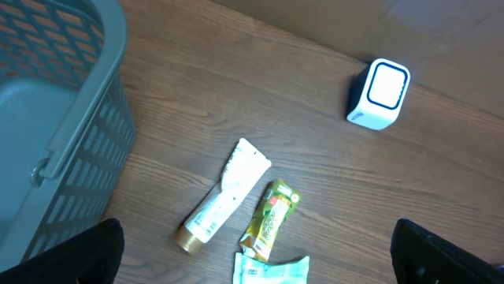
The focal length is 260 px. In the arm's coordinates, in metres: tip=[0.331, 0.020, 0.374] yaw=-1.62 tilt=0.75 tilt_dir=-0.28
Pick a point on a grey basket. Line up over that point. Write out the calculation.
Grey basket: pixel (67, 125)
Where the gripper would land: (206, 218)
Error right in the picture: about -0.119 m
Error up in the picture: about 0.068 m
Picture right, in the arm's axes = (cos(yaw), sin(yaw)) = (cos(-1.62), sin(-1.62)) = (-0.049, -0.999)
Picture up, in the arm's axes = (-sin(yaw), cos(yaw)) = (0.999, -0.049)
Move = error right * picture right + error up * picture up = -0.119 * (-0.049, -0.999) + 0.068 * (0.999, -0.049) = (0.074, 0.116) m
Goal = tip + move = (0.331, 0.020) + (0.074, 0.116) = (0.405, 0.136) m
Distance to move = sqrt(0.074^2 + 0.116^2) = 0.138 m
Lined up already (within 0.02 m)? 0.138 >= 0.02, so no
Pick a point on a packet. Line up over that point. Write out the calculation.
Packet: pixel (280, 200)
Where the gripper would land: (206, 218)
Error right in the picture: about 0.124 m
Error up in the picture: about 0.030 m
Picture right, in the arm's axes = (cos(yaw), sin(yaw)) = (cos(-1.62), sin(-1.62)) = (-0.049, -0.999)
Picture up, in the arm's axes = (-sin(yaw), cos(yaw)) = (0.999, -0.049)
Move = error right * picture right + error up * picture up = 0.124 * (-0.049, -0.999) + 0.030 * (0.999, -0.049) = (0.024, -0.125) m
Goal = tip + move = (0.331, 0.020) + (0.024, -0.125) = (0.355, -0.105) m
Distance to move = sqrt(0.024^2 + (-0.125)^2) = 0.127 m
Lined up already (within 0.02 m)? 0.127 >= 0.02, so no
